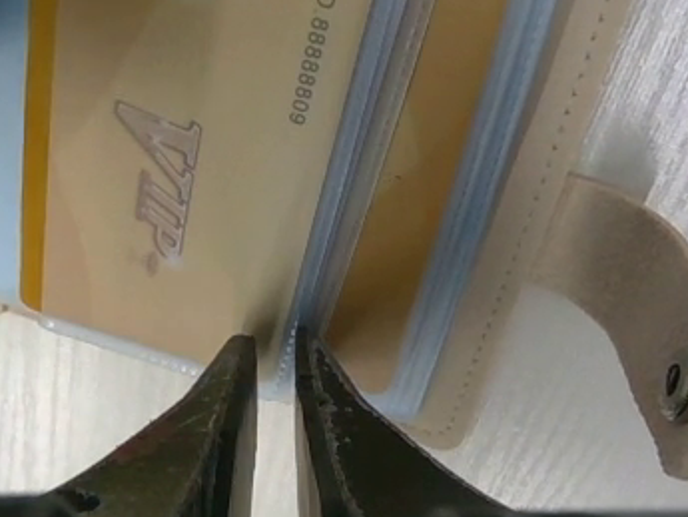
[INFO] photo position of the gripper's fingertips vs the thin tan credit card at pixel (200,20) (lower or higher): lower
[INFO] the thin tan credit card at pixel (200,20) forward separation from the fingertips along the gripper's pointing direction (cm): 3
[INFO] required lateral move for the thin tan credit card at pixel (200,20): left
